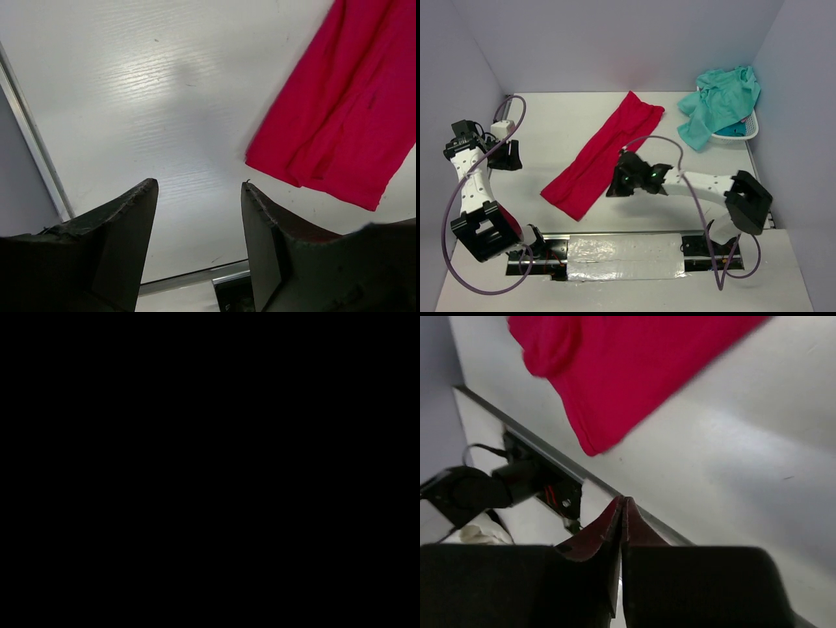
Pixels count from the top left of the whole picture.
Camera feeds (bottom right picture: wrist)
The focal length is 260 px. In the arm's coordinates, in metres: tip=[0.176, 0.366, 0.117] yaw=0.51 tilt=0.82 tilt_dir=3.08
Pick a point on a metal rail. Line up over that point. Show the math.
Metal rail: at (569, 468)
Where the gripper would land: (705, 455)
Gap right in the picture ≈ -0.194 m
Gap up in the picture ≈ -0.075 m
Picture right, in the arm's axes = (cos(yaw), sin(yaw)) = (cos(0.51), sin(0.51)) = (0.873, 0.488)
Picture up, in the arm's axes = (-sin(yaw), cos(yaw)) = (-0.488, 0.873)
Move = gap right · picture right + gap up · picture up = -0.194 · (0.873, 0.488) + (-0.075) · (-0.488, 0.873) = (-0.133, -0.160) m
Target = tip + move = (0.176, 0.366) + (-0.133, -0.160) = (0.043, 0.206) m
Distance to move = √((-0.133)² + (-0.160)²) = 0.208 m
Lined up before the move (within 0.02 m)? 0.208 ≥ 0.02, so no
